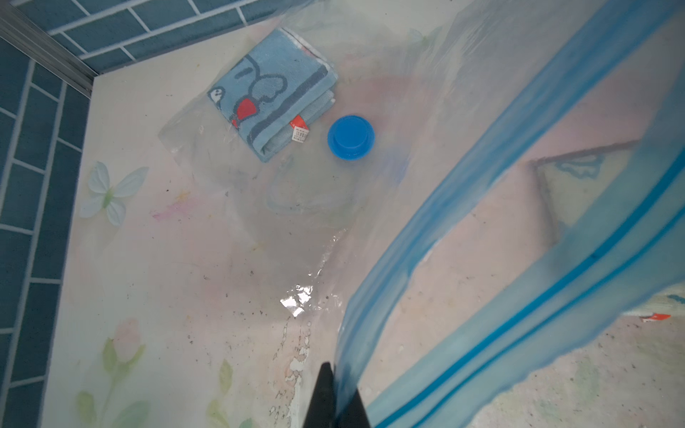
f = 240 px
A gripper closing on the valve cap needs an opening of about 5.5 centimetres.
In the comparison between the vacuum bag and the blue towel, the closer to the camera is the vacuum bag.
